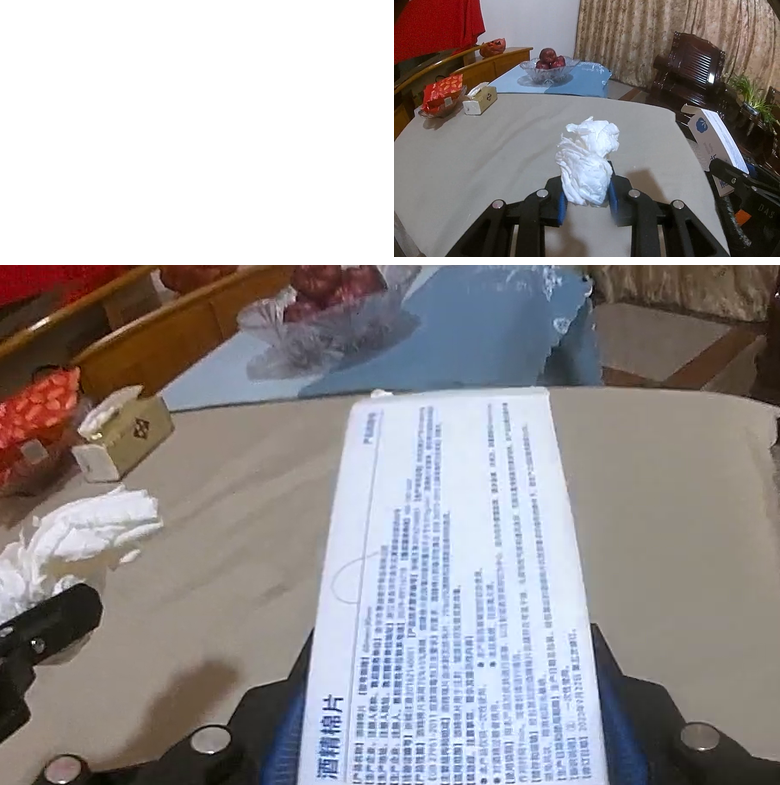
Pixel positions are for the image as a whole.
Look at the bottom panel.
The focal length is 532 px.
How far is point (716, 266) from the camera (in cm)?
177.6
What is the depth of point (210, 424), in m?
0.612
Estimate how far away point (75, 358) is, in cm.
103.6
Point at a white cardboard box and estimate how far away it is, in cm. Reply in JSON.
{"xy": [454, 594], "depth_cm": 10.5}
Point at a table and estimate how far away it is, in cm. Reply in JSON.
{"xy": [196, 516], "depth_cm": 44.4}
